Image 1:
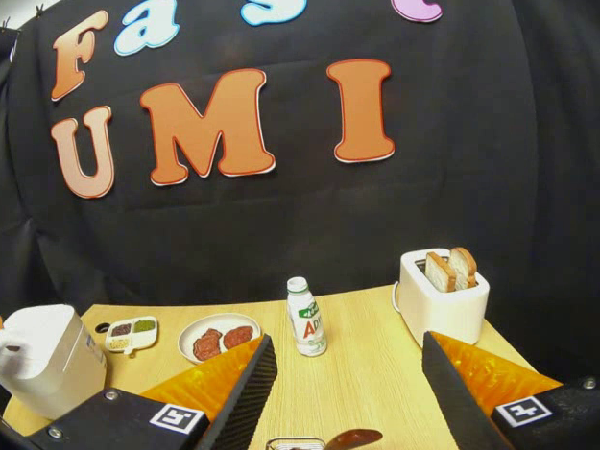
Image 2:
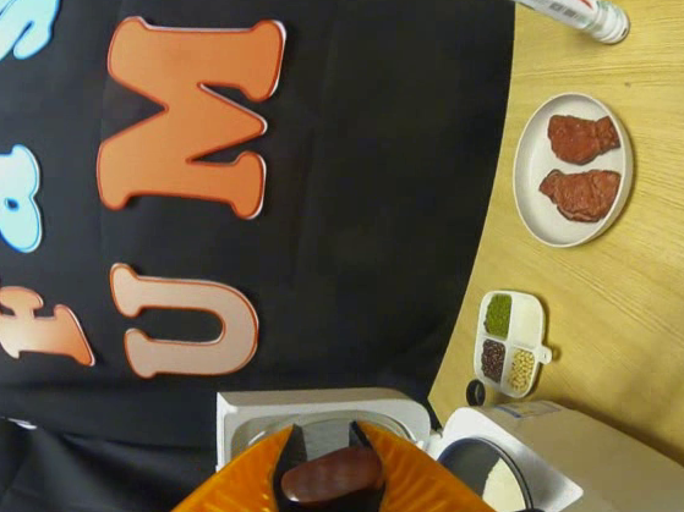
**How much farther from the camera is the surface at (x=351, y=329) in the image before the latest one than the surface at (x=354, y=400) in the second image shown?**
28.1 centimeters

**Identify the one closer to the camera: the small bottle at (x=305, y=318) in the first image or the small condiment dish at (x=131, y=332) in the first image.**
the small bottle

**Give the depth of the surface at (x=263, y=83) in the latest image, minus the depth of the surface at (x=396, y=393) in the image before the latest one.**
18.3 centimeters

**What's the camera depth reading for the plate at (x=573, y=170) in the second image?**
42.9 centimeters

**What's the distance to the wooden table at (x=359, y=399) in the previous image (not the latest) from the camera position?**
43.2 centimeters

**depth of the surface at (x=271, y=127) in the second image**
64.7 centimeters

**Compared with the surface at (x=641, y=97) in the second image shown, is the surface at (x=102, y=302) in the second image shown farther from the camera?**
yes

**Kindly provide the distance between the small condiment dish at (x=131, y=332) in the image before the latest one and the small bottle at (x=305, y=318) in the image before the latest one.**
53.7 centimeters

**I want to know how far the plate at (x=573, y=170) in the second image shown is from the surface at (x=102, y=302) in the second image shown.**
90.6 centimeters

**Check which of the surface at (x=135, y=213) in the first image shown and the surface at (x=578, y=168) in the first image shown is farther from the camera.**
the surface at (x=135, y=213) in the first image shown

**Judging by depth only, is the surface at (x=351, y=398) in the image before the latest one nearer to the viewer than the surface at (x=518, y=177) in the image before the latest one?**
yes

